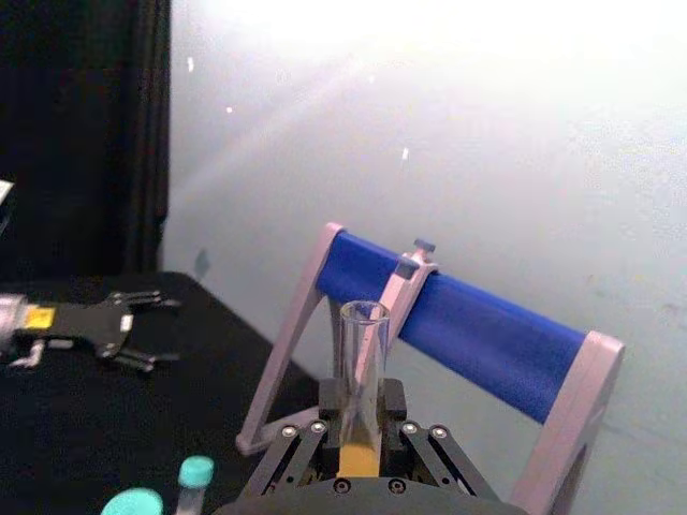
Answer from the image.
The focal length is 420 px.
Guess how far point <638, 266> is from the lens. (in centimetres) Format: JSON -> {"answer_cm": 34.9}
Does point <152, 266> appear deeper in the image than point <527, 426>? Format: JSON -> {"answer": true}
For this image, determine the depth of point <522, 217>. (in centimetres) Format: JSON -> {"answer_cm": 41.6}
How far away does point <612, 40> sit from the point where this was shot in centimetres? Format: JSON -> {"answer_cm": 35.0}
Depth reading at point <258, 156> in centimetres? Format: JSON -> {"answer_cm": 73.7}
